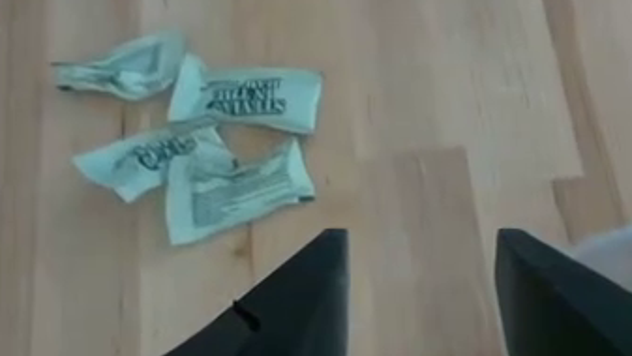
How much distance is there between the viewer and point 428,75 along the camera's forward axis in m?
0.249

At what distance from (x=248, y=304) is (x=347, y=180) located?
0.168 meters

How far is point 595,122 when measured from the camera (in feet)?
0.758

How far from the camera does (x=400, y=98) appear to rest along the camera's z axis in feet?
0.817

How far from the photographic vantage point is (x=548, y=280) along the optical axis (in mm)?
82

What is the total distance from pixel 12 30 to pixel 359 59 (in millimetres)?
162

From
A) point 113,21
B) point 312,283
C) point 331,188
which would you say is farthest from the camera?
point 113,21

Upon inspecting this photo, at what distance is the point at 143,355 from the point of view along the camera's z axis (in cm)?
23.8

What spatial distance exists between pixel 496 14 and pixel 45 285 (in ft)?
0.704

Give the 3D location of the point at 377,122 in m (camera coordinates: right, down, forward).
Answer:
(0.026, -0.023, 0.248)

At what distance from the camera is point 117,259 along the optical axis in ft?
0.824

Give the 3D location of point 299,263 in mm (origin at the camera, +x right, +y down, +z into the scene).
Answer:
(-2, 12, 90)

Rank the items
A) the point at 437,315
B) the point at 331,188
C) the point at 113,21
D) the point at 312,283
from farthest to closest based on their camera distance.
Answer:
the point at 113,21, the point at 331,188, the point at 437,315, the point at 312,283

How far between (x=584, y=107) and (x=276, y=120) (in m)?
0.124

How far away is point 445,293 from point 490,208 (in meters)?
0.037

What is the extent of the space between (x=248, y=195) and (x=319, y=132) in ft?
0.127

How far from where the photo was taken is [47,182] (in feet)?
0.873

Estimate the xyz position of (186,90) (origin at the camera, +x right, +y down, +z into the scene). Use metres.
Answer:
(-0.053, -0.037, 0.260)

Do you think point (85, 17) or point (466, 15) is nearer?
point (466, 15)

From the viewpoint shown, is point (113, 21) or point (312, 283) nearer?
point (312, 283)

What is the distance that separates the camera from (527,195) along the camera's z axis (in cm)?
22.8

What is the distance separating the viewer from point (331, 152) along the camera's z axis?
0.248m

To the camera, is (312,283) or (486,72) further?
(486,72)
